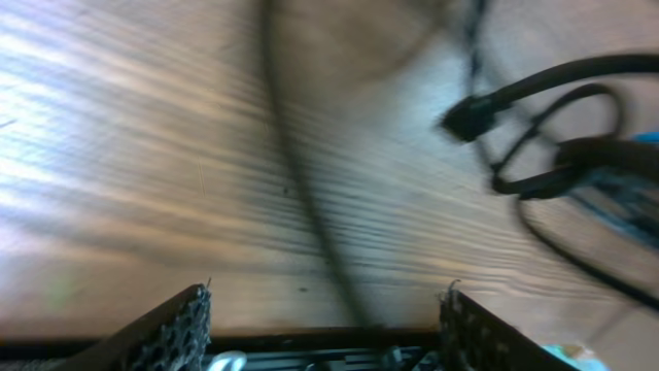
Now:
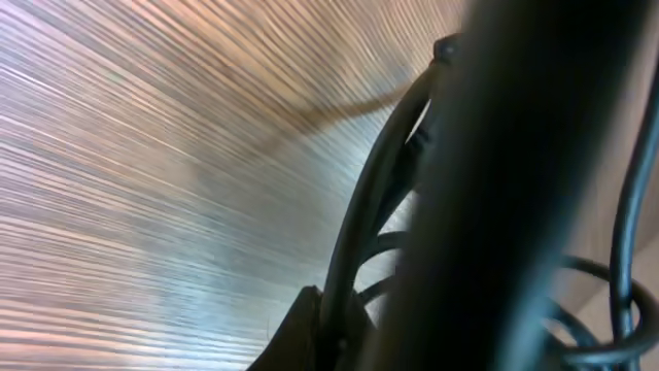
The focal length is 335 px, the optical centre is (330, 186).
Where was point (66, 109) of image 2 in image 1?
out of view
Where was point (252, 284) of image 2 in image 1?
[403, 84]
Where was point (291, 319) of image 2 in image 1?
on the gripper
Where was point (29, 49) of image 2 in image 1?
out of view
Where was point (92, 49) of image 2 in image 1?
out of view
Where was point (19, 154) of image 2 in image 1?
out of view
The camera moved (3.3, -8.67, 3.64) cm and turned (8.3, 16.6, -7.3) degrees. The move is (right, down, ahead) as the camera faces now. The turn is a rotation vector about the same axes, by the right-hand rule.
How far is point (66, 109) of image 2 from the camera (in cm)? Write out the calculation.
Same point in image 1: out of view, so can't triangulate
Depth by eye: about 10.6 cm
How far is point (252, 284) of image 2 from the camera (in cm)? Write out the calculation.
Same point in image 1: (403, 84)
Lens distortion: small
Corrected for the turn = (403, 84) rotated by (-8.3, -16.6, 7.3) degrees = (313, 141)
Disparity in y = 141 - 284 = -143 px
Pixels from centre = 141 - 186 = -45 px
Depth = (focal length * move down - pixels from centre * move ahead) / disparity = (335 * (-8.67) - (-45) * 3.64) / (-143) = (-2904.45 - (-163.8)) / (-143) = -2740.65 / (-143) = 19.2 cm
